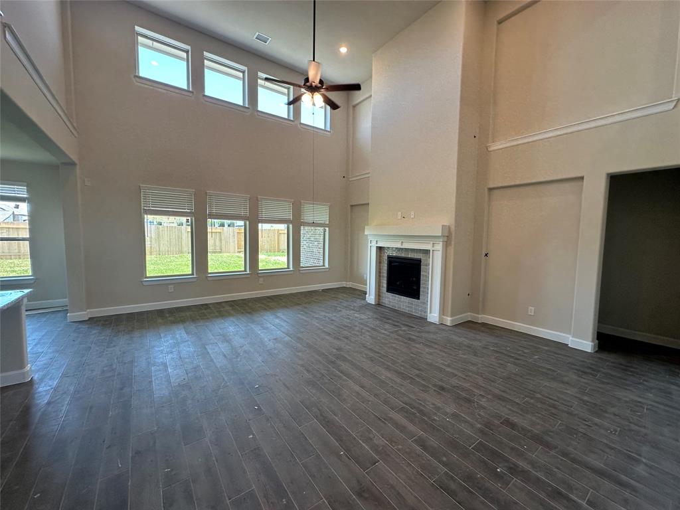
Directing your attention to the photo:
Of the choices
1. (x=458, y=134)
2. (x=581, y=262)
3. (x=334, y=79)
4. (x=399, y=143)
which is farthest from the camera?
(x=334, y=79)

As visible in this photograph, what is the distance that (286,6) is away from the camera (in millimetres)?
4602

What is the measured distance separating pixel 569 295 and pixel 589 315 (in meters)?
0.34

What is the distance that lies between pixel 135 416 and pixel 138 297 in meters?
3.55

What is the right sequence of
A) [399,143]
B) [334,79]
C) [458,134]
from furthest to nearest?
1. [334,79]
2. [399,143]
3. [458,134]

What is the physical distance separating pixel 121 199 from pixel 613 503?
668 centimetres

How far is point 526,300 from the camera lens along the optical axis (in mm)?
4199

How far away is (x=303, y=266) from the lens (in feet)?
22.9

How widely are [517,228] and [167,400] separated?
4.96 meters

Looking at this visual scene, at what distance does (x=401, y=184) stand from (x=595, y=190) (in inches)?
110

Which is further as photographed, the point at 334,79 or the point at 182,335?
the point at 334,79

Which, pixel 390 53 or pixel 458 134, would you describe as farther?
pixel 390 53

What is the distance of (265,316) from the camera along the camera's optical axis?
482 cm

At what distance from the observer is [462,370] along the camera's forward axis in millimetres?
2988

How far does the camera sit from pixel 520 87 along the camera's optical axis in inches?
164

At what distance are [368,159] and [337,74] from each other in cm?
213

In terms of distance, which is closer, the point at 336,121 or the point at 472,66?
the point at 472,66

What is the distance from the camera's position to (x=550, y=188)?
12.9 ft

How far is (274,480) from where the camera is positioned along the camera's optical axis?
5.30ft

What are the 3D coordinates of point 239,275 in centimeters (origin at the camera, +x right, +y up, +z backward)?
(-222, -46, -603)

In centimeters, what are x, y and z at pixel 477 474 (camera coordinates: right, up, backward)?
(84, -134, -167)

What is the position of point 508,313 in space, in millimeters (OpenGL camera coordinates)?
(2710, -946, -4406)

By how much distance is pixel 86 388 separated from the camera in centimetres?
254
